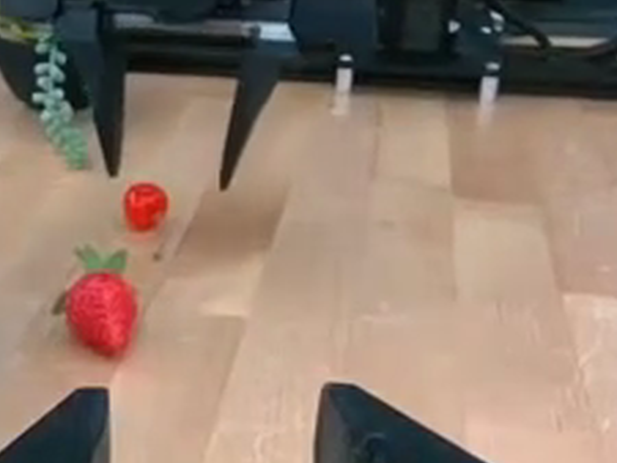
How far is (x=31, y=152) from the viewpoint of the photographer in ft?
1.868

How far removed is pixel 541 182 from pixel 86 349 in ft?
1.018

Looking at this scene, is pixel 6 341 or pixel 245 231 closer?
pixel 6 341

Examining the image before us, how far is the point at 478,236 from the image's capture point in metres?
0.494

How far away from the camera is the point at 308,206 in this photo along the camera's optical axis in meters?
0.518

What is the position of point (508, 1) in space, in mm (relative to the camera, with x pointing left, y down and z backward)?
(-193, -230, -964)

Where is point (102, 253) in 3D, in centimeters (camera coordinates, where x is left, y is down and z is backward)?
(10.7, 1.1, -45.2)

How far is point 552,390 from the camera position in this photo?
14.82 inches

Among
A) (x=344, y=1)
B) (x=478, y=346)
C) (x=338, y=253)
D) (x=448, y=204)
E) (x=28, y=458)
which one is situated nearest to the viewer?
(x=28, y=458)

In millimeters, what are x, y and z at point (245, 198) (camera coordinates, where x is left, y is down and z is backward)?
(38, -19, -521)

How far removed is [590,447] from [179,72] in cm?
49.0

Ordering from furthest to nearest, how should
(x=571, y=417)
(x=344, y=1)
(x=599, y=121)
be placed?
(x=599, y=121) > (x=344, y=1) > (x=571, y=417)

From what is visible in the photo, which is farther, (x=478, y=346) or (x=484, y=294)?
(x=484, y=294)

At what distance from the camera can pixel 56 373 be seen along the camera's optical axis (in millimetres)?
355

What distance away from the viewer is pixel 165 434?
1.074ft

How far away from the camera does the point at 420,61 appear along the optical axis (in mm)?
712

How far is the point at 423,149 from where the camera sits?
60.5 cm

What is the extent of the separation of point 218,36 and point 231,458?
0.516m

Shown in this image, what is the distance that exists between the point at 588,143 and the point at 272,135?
0.662ft

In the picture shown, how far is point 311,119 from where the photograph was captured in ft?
2.115

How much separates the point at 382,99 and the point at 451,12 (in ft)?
0.280

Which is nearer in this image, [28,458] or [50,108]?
[28,458]

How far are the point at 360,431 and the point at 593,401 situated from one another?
29.9cm
